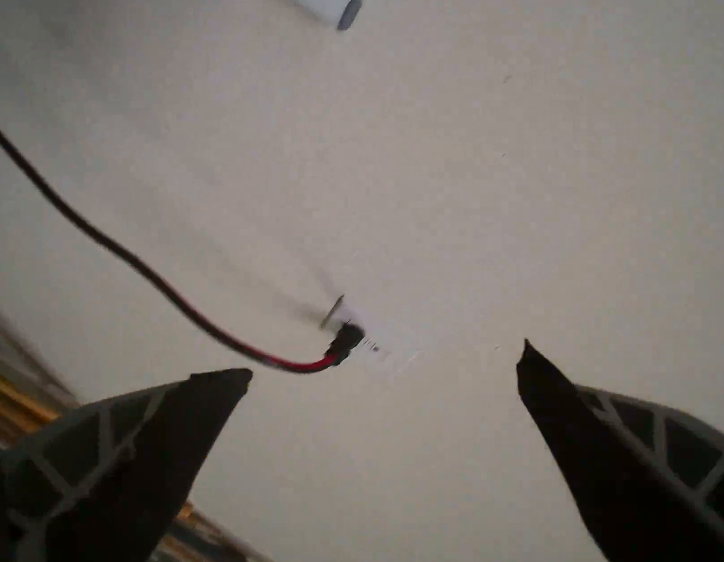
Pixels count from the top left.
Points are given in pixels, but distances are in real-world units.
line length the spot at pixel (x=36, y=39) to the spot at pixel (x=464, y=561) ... 103 cm
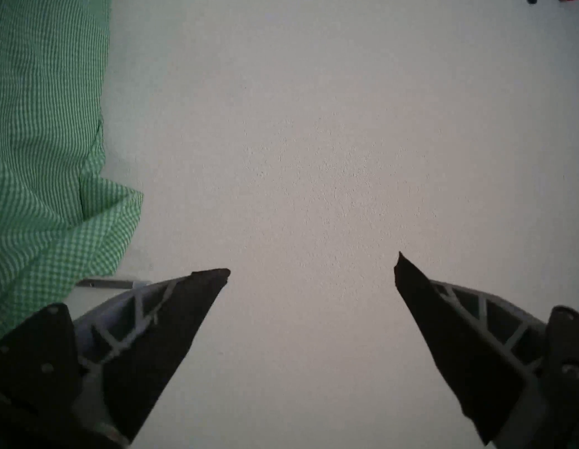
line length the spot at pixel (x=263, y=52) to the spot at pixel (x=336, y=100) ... 14 cm
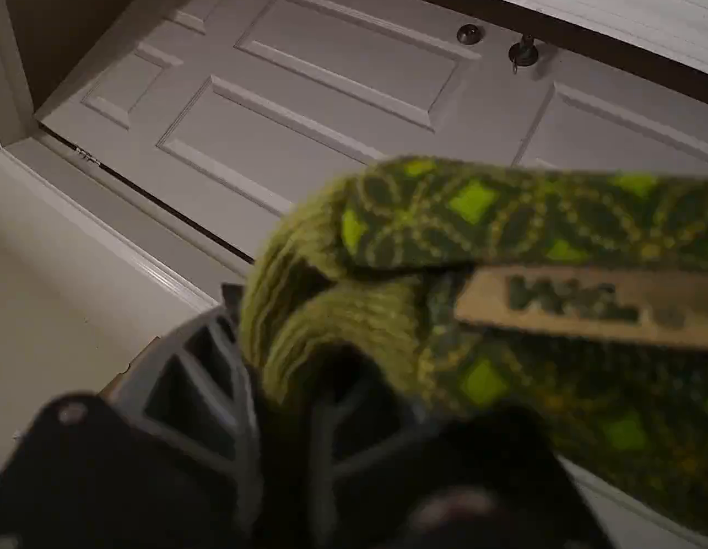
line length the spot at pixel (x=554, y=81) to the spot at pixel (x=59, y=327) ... 164 cm
